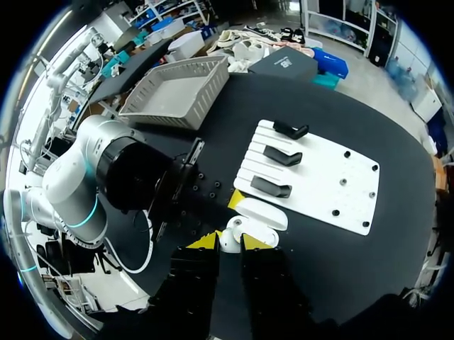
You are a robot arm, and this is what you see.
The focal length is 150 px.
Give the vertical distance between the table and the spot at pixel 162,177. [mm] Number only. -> 152
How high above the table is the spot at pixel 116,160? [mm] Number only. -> 218
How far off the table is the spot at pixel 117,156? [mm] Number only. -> 218
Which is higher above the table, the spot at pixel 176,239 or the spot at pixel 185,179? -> spot at pixel 185,179
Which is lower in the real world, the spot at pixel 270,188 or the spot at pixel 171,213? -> spot at pixel 270,188
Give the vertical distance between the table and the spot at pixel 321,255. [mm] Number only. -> 0
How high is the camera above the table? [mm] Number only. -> 278
